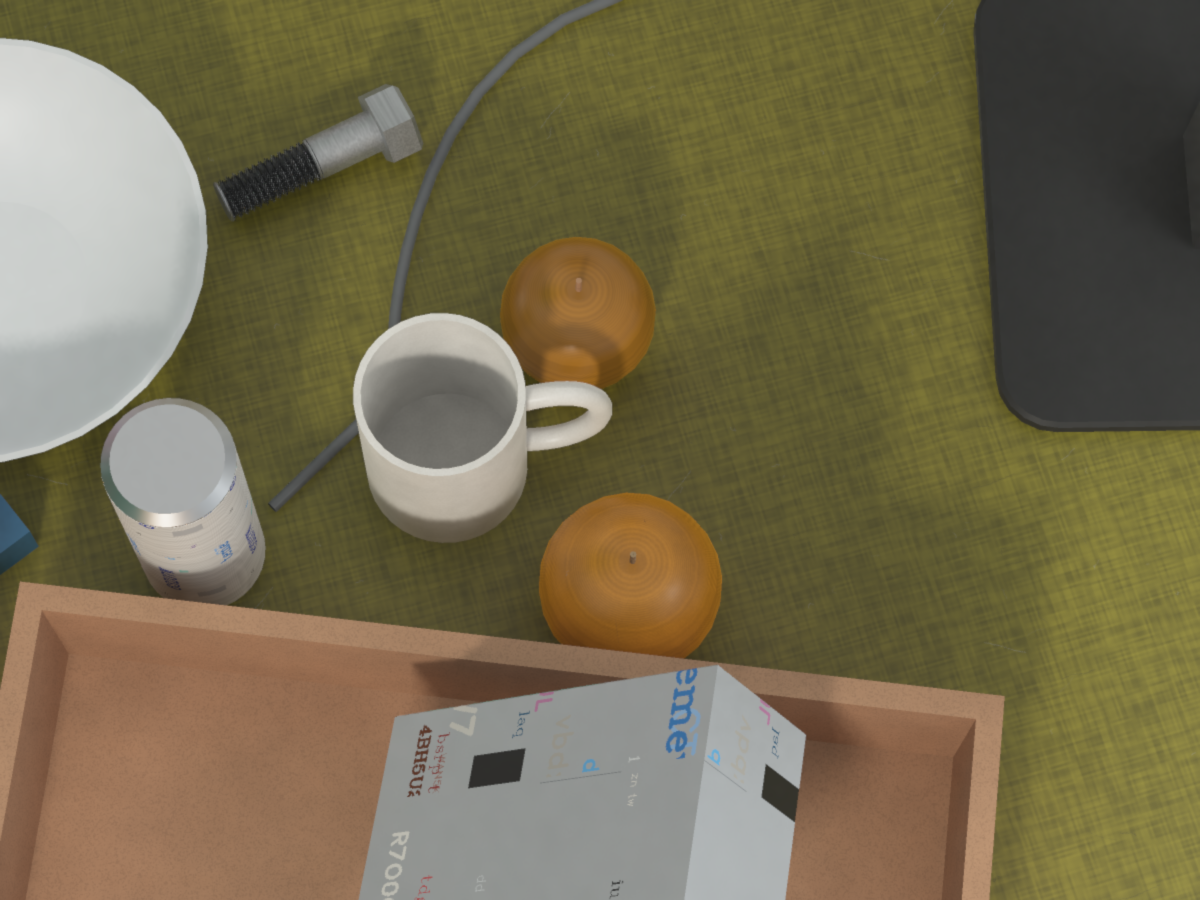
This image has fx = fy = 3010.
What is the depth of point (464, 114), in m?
1.361
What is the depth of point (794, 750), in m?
1.147
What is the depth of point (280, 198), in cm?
133.7
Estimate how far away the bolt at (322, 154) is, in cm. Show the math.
Physical size ≈ 9.3 cm
Opposite edges: (221, 202), (411, 113)
Size in the image = √((411 - 221)² + (202 - 113)²) = 210 px
Depth = focal length · physical size / size in the image = 3010 · 9.3 / 210 = 133.3 cm
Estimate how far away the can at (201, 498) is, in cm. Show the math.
Physical size ≈ 5.1 cm
Opposite edges: (122, 525), (246, 484)
Size in the image = √((246 - 122)² + (525 - 484)²) = 131 px
Depth = focal length · physical size / size in the image = 3010 · 5.1 / 131 = 117.2 cm
